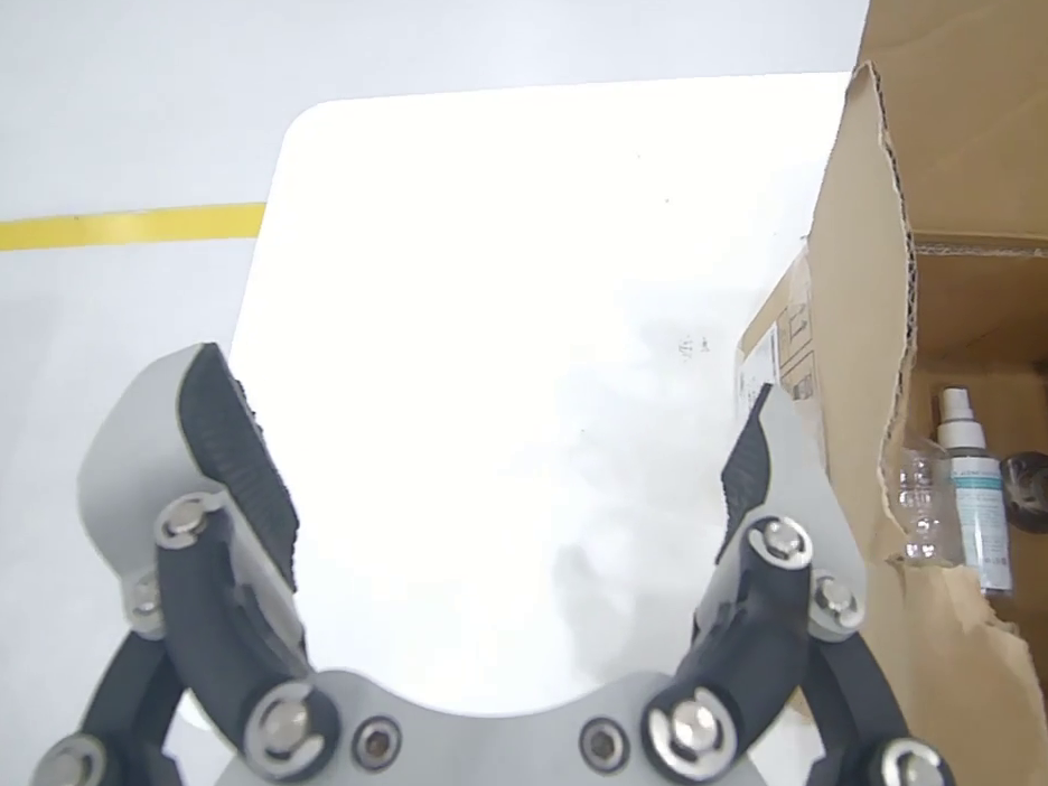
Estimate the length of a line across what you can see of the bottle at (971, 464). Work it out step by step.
True span ≈ 13.7 cm
Opposite edges: (954, 387), (1001, 593)
Span in pixels = √((1001 - 954)² + (593 - 387)²) = 211 px
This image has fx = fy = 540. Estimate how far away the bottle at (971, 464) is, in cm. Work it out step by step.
Depth = focal length × true span / span in pixels = 540 × 13.7 / 211 = 35.1 cm
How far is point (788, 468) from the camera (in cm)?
9.9
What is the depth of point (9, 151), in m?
1.529
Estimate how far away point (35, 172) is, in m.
1.483
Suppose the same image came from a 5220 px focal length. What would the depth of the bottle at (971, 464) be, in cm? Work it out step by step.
Depth = focal length × true span / span in pixels = 5220 × 13.7 / 211 = 338.9 cm
